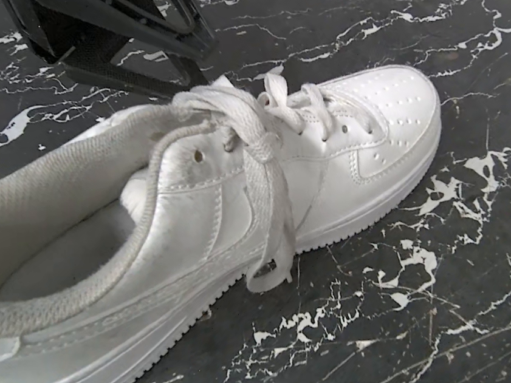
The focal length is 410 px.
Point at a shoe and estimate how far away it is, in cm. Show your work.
Pixel: (39, 283)
Opposite edges: (107, 120), (189, 325)
Apparent size = √((189 − 107)² + (325 − 120)²) = 221 px
Physical size ≈ 10.3 cm
Depth = focal length × physical size / apparent size = 410 × 10.3 / 221 = 19.1 cm
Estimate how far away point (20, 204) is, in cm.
16.8
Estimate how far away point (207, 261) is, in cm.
17.4
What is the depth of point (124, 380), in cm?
20.0
